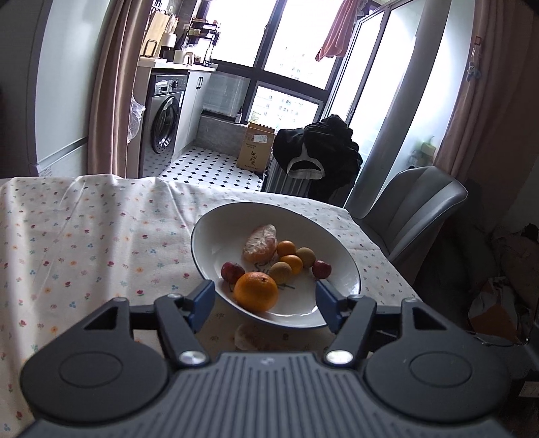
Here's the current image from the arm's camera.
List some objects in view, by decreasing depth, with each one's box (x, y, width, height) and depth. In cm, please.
- cardboard box: [236, 122, 39, 51], 235.8 cm
- pink curtain: [316, 0, 44, 61], 147.6 cm
- washing machine: [139, 73, 49, 105], 140.0 cm
- wooden cutting board: [139, 11, 31, 46], 122.4 cm
- black jacket: [273, 115, 90, 87], 109.7 cm
- gray chair: [352, 166, 116, 108], 99.6 cm
- pink curtain: [88, 0, 64, 177], 83.1 cm
- orange fruit: [277, 241, 19, 17], 31.8 cm
- peeled citrus segment: [243, 224, 34, 39], 30.4 cm
- orange fruit: [280, 255, 23, 19], 29.7 cm
- orange fruit: [233, 272, 46, 41], 22.6 cm

